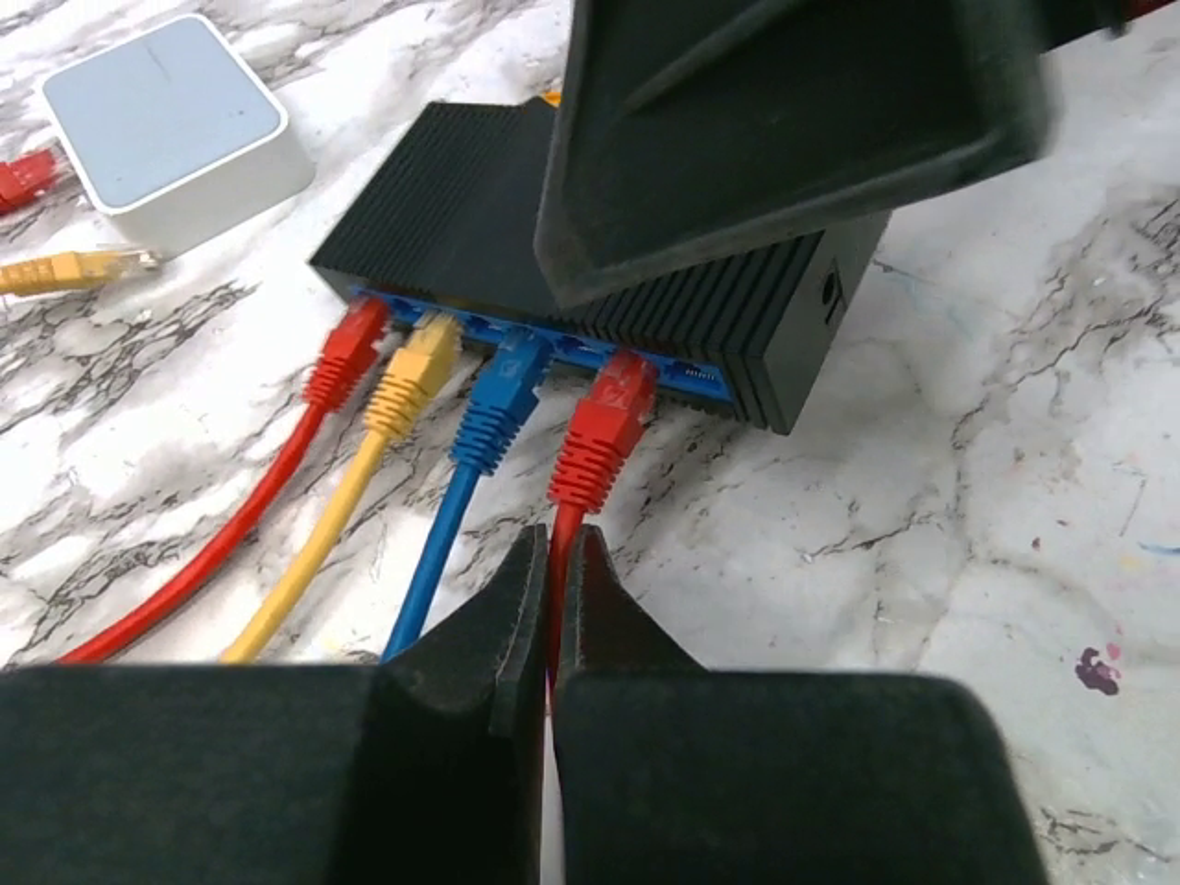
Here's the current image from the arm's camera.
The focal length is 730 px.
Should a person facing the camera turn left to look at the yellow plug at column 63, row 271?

no

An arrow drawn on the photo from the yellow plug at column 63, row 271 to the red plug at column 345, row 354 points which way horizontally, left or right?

right

